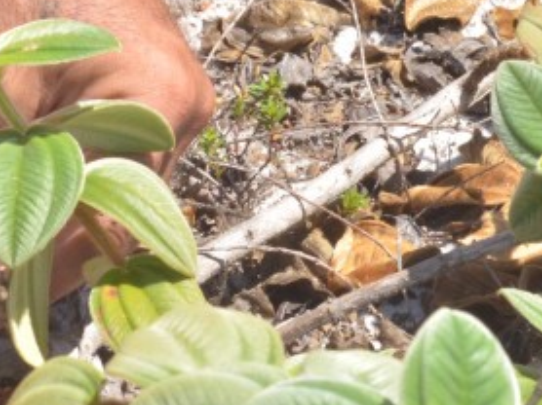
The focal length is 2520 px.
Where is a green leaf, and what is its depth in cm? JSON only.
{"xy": [195, 343], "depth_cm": 106.9}
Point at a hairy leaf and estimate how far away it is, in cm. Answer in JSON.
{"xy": [459, 398], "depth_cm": 92.2}
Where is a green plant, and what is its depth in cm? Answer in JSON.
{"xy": [47, 168], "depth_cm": 112.0}
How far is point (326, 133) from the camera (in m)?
1.52
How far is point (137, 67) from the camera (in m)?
1.28
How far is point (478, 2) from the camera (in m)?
1.61
